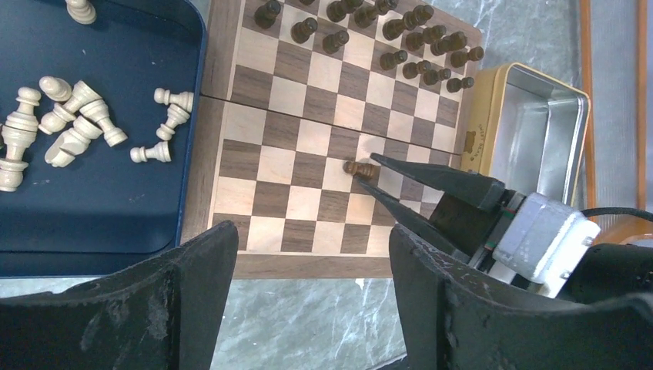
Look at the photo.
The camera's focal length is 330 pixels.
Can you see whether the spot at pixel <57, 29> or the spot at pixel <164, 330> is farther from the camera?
The spot at pixel <57, 29>.

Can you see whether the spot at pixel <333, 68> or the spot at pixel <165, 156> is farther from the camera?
The spot at pixel <333, 68>.

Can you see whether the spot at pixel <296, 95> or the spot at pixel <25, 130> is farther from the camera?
The spot at pixel <296, 95>.

